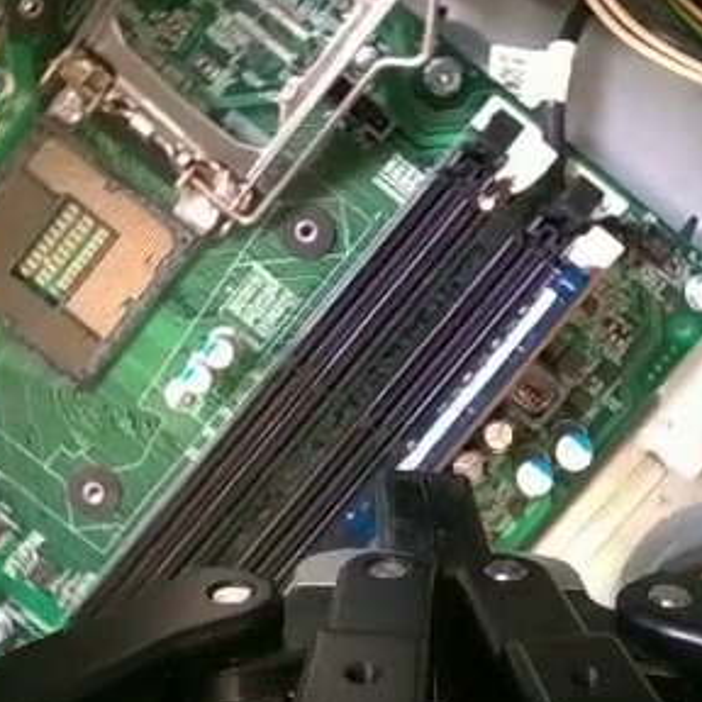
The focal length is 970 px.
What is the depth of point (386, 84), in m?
0.20
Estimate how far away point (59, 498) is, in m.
0.21
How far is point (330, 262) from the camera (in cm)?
20.7
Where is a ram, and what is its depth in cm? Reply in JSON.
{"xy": [496, 347], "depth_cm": 19.8}
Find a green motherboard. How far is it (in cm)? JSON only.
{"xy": [186, 318], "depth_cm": 20.9}
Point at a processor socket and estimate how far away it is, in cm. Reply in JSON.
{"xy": [74, 244], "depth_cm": 20.7}
